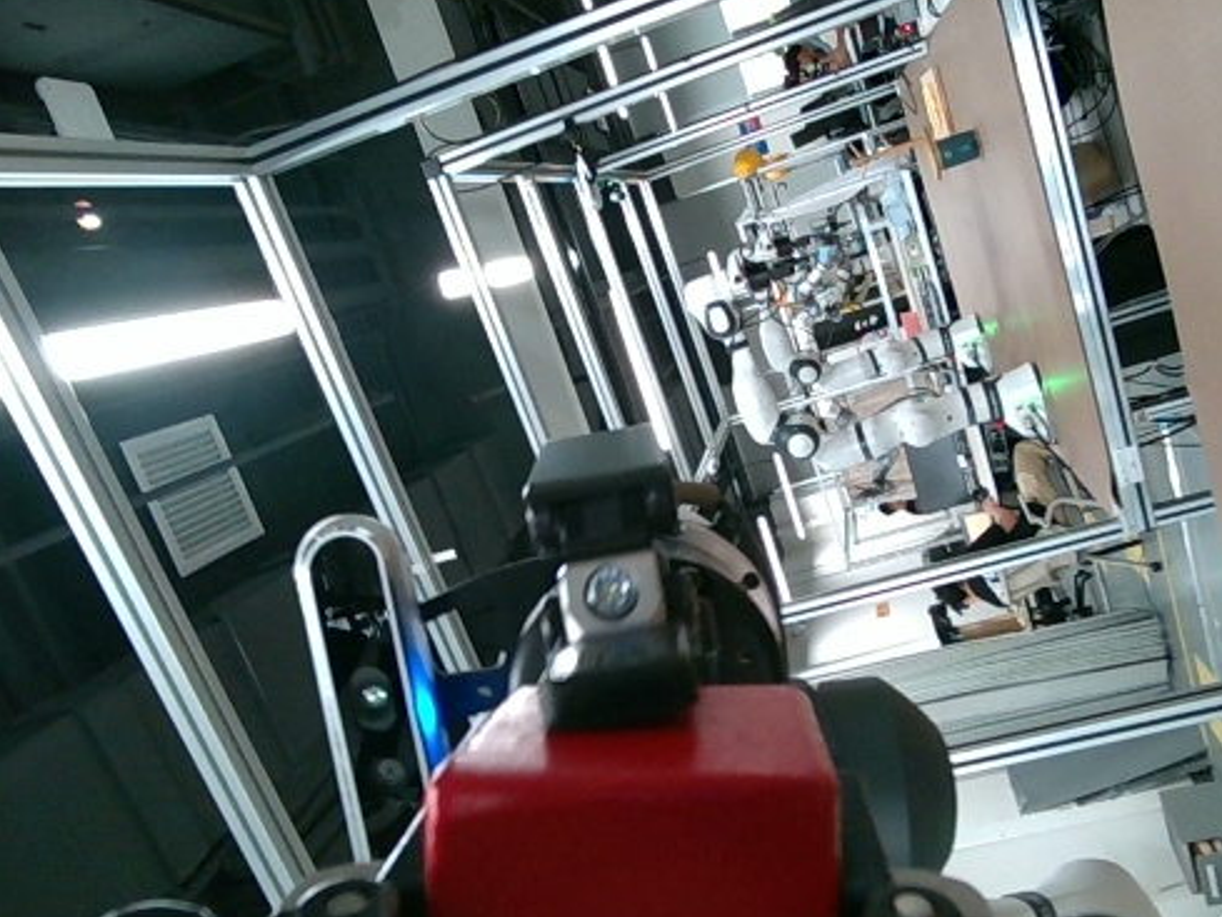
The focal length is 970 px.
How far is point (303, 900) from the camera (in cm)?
11.6
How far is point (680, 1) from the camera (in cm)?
133.2
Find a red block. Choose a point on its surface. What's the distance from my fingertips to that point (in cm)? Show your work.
Where the fingertips would meet: at (659, 818), depth ~ 16.4 cm
Red block: at (635, 885), depth ~ 11.5 cm
Ahead = object depth - fingertip depth = 11.5 - 16.4 = -4.9 cm
Right of the fingertips ~ 0.0 cm
Down from the fingertips ~ -1.0 cm
Distance = sqrt(ahead**2 + right**2 + down**2) = sqrt((-4.9)**2 + 0.0**2 + (-1.0)**2) = 5.0 cm
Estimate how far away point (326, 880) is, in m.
0.12
